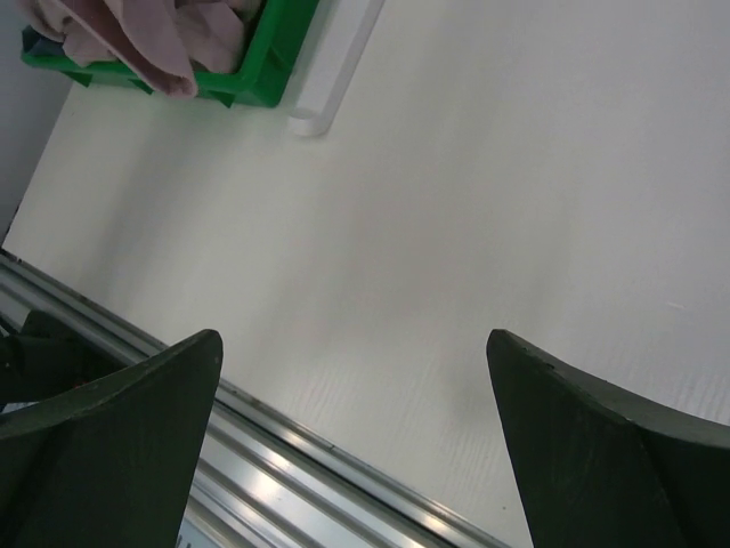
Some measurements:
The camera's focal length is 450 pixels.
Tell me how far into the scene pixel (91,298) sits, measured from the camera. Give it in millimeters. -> 483 millimeters
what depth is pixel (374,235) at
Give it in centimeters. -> 35.8 centimeters
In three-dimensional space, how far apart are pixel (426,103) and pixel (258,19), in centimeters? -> 18.1 centimeters
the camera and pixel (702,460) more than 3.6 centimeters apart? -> Yep
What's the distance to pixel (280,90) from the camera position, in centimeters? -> 42.3 centimeters
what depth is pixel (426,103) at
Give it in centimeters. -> 36.4 centimeters
